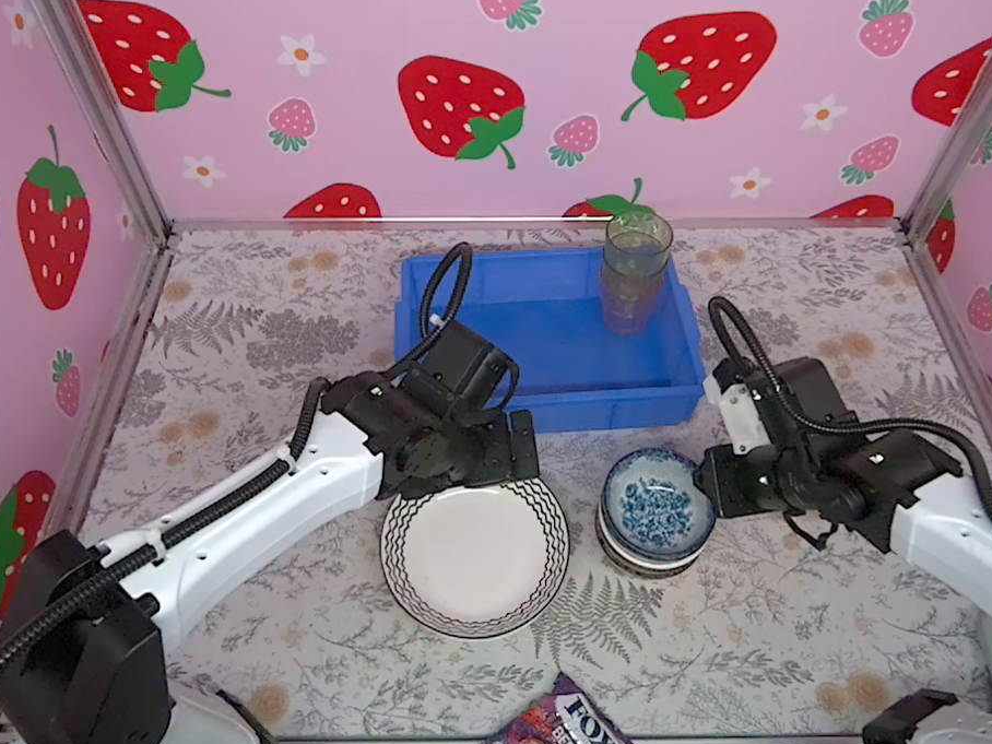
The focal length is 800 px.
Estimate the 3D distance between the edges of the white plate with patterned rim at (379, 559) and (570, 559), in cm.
20.8
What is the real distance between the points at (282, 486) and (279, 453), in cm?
2.6
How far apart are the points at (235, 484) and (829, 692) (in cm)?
66.1
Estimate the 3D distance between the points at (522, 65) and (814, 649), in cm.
78.1
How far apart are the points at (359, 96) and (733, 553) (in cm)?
76.1
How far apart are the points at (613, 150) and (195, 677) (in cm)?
85.5
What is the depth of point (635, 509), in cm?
86.3
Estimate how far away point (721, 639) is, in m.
0.852
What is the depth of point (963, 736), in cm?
60.8
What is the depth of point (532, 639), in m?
0.851
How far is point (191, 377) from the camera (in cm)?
106.9
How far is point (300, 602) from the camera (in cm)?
87.7
